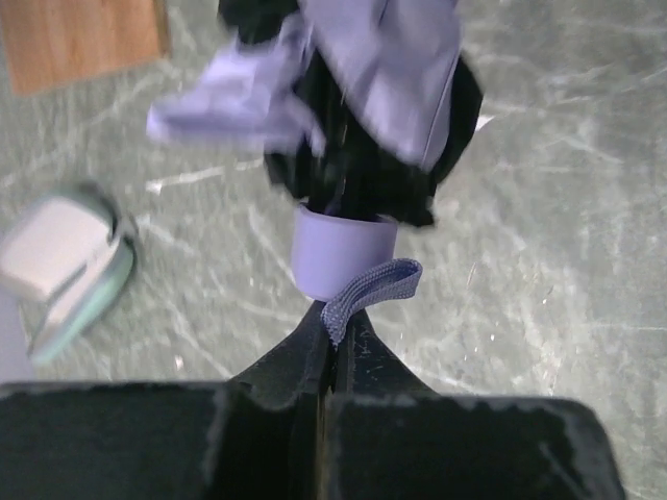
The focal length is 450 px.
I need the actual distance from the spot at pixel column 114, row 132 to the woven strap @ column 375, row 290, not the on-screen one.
41.9 cm
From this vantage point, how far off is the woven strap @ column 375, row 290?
12.7 cm
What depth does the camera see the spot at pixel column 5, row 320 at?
58.4 cm
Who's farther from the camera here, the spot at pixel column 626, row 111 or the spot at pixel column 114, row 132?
The spot at pixel column 114, row 132
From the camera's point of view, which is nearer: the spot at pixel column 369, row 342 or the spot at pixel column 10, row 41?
The spot at pixel column 369, row 342
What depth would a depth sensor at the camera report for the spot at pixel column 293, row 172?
13.3 cm
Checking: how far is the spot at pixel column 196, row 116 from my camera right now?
12.4 cm
